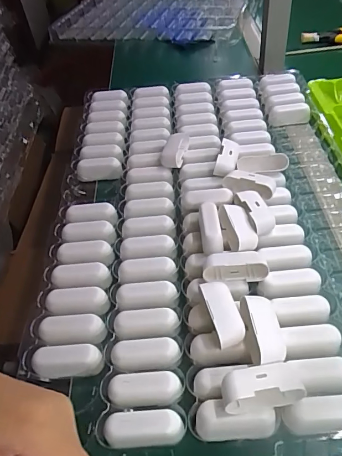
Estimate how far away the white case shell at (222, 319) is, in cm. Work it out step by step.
Endpoints: (212, 281), (235, 345)
Actual size: about 6.3 cm
Apparent size = sqrt((235 - 212)^2 + (345 - 281)^2) = 68 px
Focal length: about 390 px
Depth = focal length * actual size / apparent size = 390 * 6.3 / 68 = 36.1 cm
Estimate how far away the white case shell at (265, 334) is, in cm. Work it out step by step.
Endpoints: (250, 295), (271, 363)
Actual size: about 6.4 cm
Apparent size = sqrt((271 - 250)^2 + (363 - 295)^2) = 71 px
Depth = focal length * actual size / apparent size = 390 * 6.4 / 71 = 35.2 cm
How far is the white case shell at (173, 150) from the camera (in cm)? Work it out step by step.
Endpoints: (181, 132), (168, 168)
Actual size: about 5.4 cm
Apparent size = sqrt((181 - 168)^2 + (168 - 132)^2) = 38 px
Depth = focal length * actual size / apparent size = 390 * 5.4 / 38 = 55.4 cm
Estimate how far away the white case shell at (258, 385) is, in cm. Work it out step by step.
Endpoints: (221, 394), (301, 380)
Actual size: about 6.6 cm
Apparent size = sqrt((301 - 221)^2 + (394 - 380)^2) = 81 px
Depth = focal length * actual size / apparent size = 390 * 6.6 / 81 = 31.8 cm
